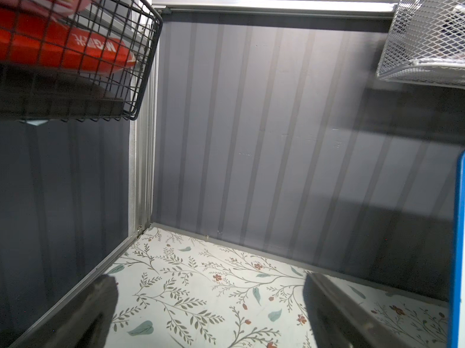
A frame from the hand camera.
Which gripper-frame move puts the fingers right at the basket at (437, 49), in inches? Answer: Right: 10.7 in, up: 4.0 in, forward: 8.2 in.
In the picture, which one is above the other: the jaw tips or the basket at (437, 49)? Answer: The basket at (437, 49).
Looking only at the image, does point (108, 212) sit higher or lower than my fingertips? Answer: Higher.
